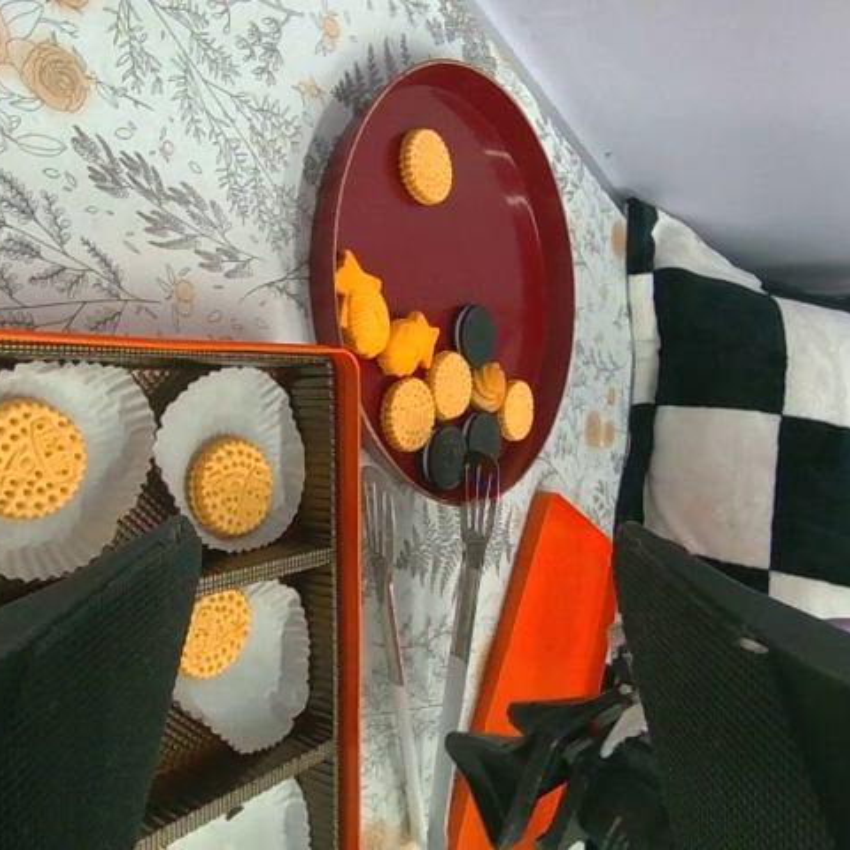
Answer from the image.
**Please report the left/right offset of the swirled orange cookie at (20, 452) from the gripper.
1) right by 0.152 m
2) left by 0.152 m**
2

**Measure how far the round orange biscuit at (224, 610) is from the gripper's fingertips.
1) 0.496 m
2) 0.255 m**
2

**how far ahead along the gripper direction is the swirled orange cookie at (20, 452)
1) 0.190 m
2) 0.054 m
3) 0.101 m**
3

